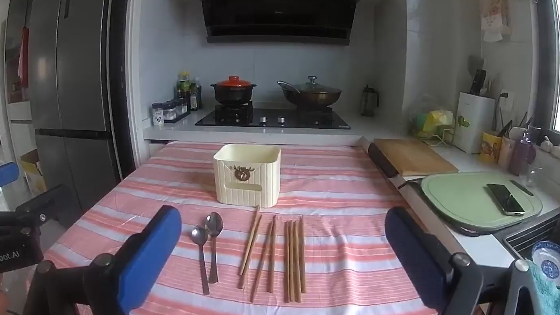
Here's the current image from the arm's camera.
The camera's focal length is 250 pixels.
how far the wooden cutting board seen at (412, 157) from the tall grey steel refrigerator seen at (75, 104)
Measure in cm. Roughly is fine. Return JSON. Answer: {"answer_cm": 157}
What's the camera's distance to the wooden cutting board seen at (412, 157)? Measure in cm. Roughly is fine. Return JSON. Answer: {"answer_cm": 75}
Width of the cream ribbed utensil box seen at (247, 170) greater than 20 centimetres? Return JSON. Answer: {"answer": false}
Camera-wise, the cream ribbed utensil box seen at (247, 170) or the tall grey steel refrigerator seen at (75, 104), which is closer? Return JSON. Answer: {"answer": "cream ribbed utensil box"}
